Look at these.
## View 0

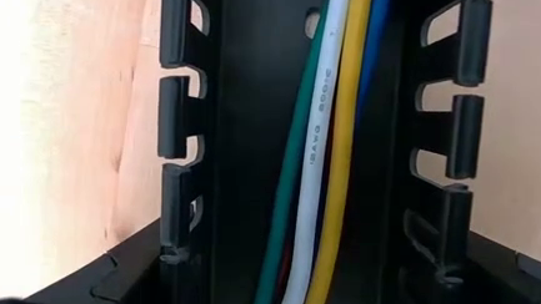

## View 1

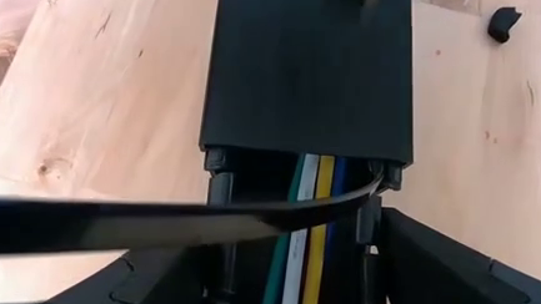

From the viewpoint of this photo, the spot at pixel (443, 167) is 147 mm away.
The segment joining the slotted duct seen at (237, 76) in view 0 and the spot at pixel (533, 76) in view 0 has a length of 64 mm.
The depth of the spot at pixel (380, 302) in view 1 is 96 mm.
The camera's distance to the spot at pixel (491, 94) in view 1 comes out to 155 mm.
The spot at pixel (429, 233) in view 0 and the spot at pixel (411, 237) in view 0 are 10 mm apart.
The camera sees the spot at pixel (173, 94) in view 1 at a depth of 151 mm.
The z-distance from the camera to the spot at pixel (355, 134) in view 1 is 97 mm.
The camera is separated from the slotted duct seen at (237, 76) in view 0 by 97 mm.
